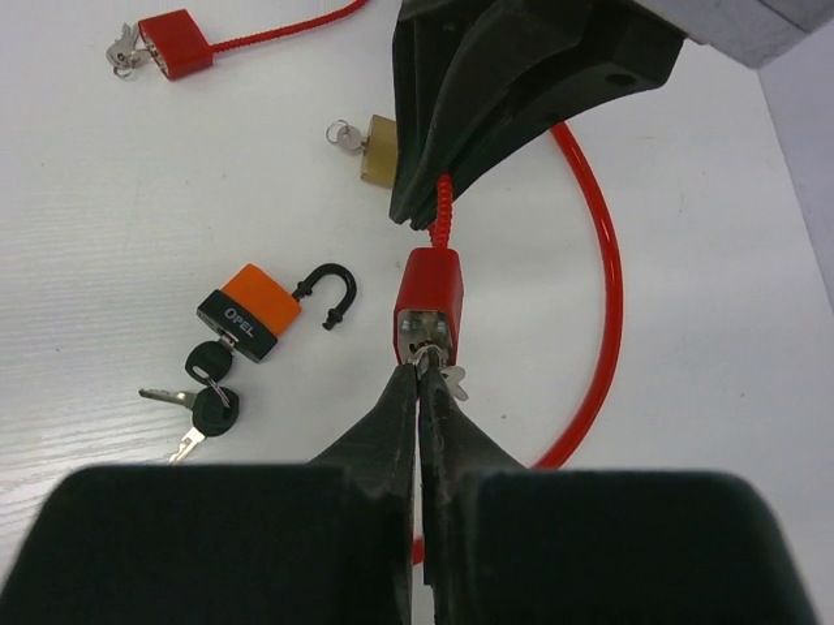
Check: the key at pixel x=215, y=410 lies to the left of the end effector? Yes.
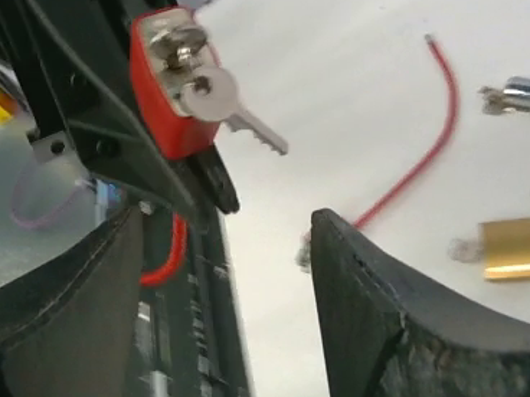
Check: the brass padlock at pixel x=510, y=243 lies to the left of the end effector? No.
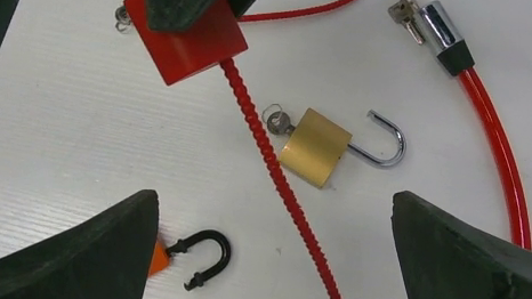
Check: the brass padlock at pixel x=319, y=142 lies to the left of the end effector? No.
